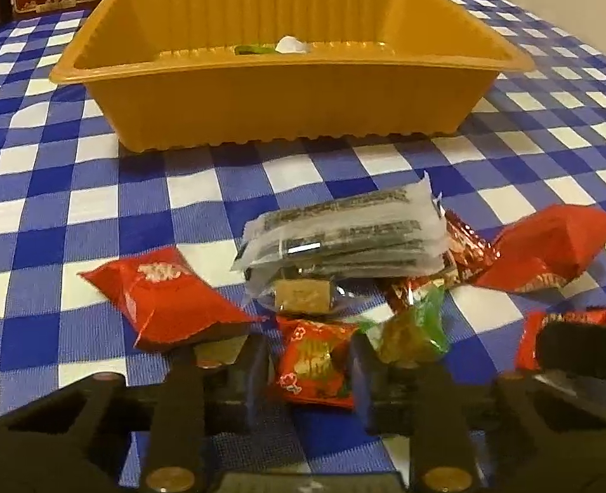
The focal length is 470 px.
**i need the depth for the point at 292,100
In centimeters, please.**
Somewhere near 25.0 centimeters.

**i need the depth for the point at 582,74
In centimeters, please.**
Somewhere near 41.8 centimeters.

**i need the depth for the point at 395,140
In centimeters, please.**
Somewhere near 28.7 centimeters.

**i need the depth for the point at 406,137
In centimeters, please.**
Somewhere near 29.1 centimeters.

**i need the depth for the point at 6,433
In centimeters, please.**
Somewhere near 6.4 centimeters.

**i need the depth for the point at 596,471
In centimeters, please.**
Somewhere near 5.5 centimeters.

